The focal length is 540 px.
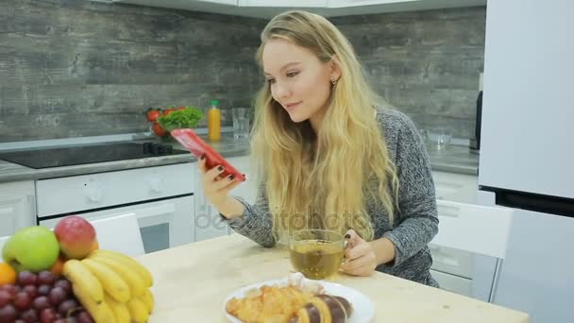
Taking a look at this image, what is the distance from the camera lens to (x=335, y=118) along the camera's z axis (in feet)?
4.29

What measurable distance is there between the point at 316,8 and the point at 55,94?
138 cm

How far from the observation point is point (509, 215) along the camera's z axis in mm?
1379

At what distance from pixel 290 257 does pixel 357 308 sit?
0.29 meters

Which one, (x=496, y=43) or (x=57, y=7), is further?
(x=57, y=7)

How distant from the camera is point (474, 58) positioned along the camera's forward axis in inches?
104

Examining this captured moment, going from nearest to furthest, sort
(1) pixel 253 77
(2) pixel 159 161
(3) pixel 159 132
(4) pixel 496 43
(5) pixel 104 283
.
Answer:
(5) pixel 104 283 → (4) pixel 496 43 → (2) pixel 159 161 → (3) pixel 159 132 → (1) pixel 253 77

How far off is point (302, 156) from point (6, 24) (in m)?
1.67

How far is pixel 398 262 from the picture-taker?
48.9 inches

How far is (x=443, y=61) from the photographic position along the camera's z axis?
2771 mm

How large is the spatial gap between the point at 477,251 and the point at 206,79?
6.86 feet

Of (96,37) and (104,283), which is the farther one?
(96,37)

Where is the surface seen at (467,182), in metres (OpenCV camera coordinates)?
(0.76, 0.09, 2.24)

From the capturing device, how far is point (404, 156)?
1365 mm

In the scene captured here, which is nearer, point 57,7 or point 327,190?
point 327,190

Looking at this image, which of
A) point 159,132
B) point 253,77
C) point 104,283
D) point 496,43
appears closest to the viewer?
point 104,283

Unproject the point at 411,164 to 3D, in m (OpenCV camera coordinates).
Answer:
(0.32, 0.01, 1.36)

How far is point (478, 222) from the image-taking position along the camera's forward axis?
142 centimetres

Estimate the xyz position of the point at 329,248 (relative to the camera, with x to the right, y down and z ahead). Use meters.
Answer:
(0.08, 0.17, 1.04)

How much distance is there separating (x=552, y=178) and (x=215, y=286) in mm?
1345

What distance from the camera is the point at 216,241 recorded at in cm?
133

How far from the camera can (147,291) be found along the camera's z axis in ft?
3.00

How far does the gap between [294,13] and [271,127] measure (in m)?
0.30
